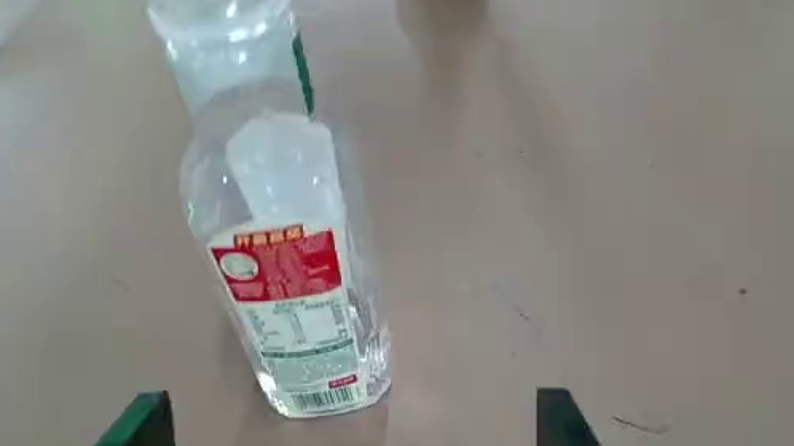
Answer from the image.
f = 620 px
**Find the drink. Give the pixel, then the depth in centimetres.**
[281, 204], 19.8 cm

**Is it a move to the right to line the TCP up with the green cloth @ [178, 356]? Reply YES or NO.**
I'd need a view that shows the green cloth, and this one doesn't.

